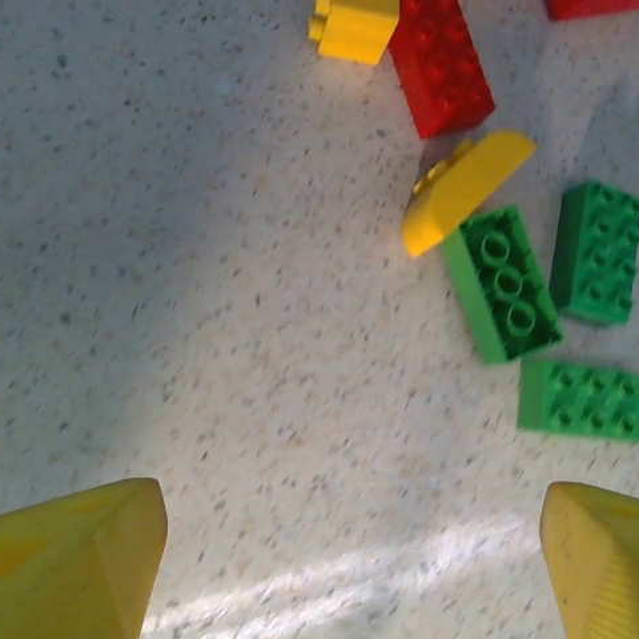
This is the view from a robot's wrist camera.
A tight bounding box around the yellow brick @ (455,187) must grow to also include the long green brick @ (582,400). Which side edge has to be pushed outward, the right or left one?
Answer:
right
Which direction, left or right, should a viewer glance to move from the long green brick @ (582,400) over to the yellow brick @ (455,187) in this picture?
Answer:
left
